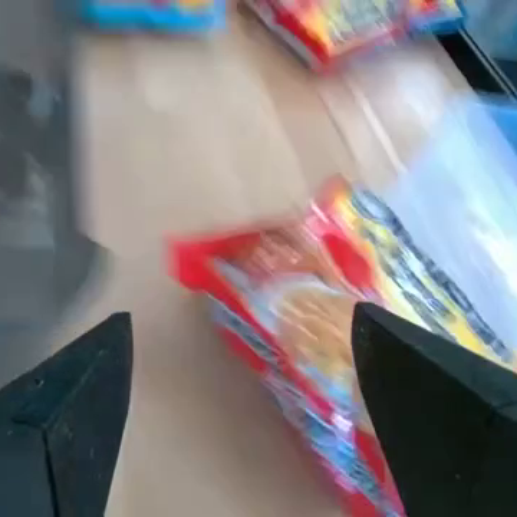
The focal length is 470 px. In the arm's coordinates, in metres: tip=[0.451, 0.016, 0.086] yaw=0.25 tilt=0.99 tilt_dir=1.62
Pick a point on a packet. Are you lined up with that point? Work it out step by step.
Packet: at (287, 322)
Spot straight below the gripper: (149, 439)
Error right in the image ≈ 0.041 m
Error up in the image ≈ 0.035 m
Image right, in the arm's axes = (cos(yaw), sin(yaw)) = (cos(0.25), sin(0.25)) = (0.969, 0.247)
Image up, in the arm's axes = (-sin(yaw), cos(yaw)) = (-0.247, 0.969)
Move = error right × image right + error up × image up = 0.041 × (0.969, 0.247) + 0.035 × (-0.247, 0.969) = (0.031, 0.044) m
New position = tip + move = (0.451, 0.016) + (0.031, 0.044) = (0.482, 0.060) m
Length of the move = √(0.031² + 0.044²) = 0.054 m
Lined up (within 0.02 m)? 0.054 ≥ 0.02, so no
